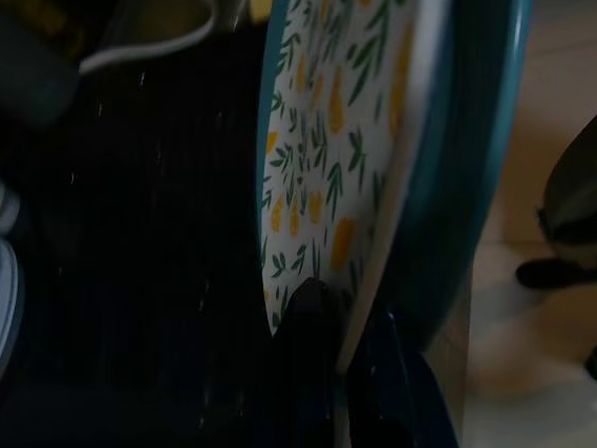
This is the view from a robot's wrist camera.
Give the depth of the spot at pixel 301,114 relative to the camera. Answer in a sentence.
Along the camera's viewing axis, the spot at pixel 301,114 is 0.161 m out.
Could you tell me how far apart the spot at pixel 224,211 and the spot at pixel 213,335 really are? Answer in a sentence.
The distance of the spot at pixel 224,211 from the spot at pixel 213,335 is about 0.099 m.
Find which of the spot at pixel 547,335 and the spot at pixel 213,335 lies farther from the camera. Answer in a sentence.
Looking at the spot at pixel 547,335 and the spot at pixel 213,335, the one further back is the spot at pixel 547,335.
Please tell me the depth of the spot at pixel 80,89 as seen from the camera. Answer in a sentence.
In camera coordinates, the spot at pixel 80,89 has a depth of 0.568 m.
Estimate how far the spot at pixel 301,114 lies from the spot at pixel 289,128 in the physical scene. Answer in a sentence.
distance from the spot at pixel 289,128 to the spot at pixel 301,114 is roughly 0.018 m
